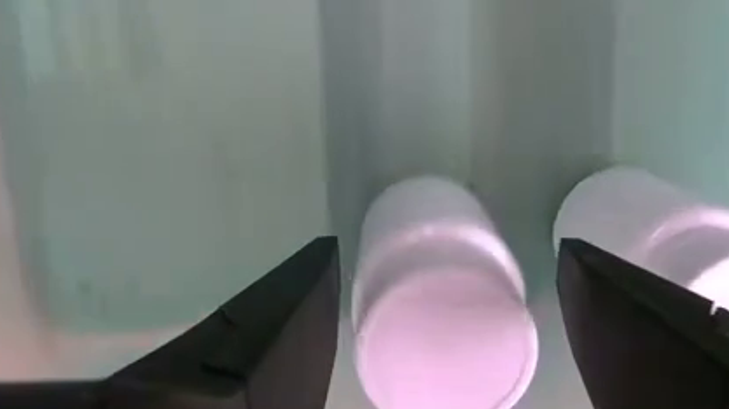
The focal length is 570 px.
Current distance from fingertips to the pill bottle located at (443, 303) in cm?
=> Distance is 1.6 centimetres.
